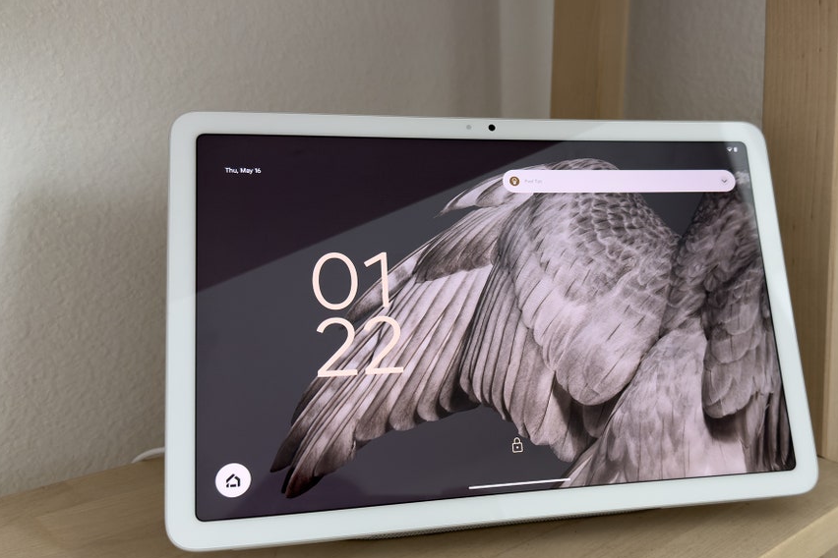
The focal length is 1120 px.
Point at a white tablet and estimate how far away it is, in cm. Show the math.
Pixel: (473, 324)
Edge pixels: (170, 334), (790, 314)
Size in pixels = sqrt((790 - 170)^2 + (334 - 314)^2) = 620 px
True size: about 24.3 cm
Distance from the camera = focal length * true size / size in pixels = 1120 * 24.3 / 620 = 43.9 cm
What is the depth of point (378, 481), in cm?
42.2
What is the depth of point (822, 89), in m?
0.513
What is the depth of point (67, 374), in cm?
50.2
